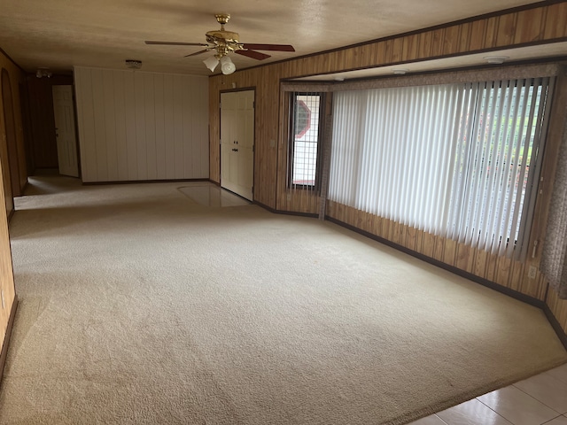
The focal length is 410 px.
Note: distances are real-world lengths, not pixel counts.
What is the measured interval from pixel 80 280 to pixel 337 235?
10.3 feet

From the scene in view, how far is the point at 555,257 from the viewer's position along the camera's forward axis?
10.2ft

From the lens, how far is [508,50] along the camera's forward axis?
3.07m

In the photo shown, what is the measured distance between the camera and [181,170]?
933 centimetres

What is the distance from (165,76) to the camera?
8.74m

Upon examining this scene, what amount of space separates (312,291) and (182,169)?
6.40 meters

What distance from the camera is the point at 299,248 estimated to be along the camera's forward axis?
4918mm

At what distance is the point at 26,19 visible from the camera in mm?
3916

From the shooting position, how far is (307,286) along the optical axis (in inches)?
151

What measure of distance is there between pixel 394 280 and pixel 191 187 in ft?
18.7

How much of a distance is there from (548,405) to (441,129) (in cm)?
278

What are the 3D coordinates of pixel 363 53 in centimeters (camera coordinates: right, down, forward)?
(86, -170, 439)

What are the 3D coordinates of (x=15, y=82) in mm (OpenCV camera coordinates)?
(-5089, -2465, 7820)

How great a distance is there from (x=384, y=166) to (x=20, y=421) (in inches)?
169

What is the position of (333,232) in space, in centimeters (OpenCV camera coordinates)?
(69, 27, 566)

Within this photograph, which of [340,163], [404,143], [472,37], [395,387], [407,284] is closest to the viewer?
[395,387]

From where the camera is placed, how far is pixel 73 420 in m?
2.07

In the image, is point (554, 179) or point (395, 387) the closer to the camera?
point (395, 387)

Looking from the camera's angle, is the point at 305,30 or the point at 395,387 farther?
the point at 305,30

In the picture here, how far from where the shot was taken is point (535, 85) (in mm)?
3410

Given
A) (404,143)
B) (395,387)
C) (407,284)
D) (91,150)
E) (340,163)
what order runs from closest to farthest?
(395,387)
(407,284)
(404,143)
(340,163)
(91,150)

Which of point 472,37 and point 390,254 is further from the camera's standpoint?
point 390,254

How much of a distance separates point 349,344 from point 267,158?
4333 millimetres
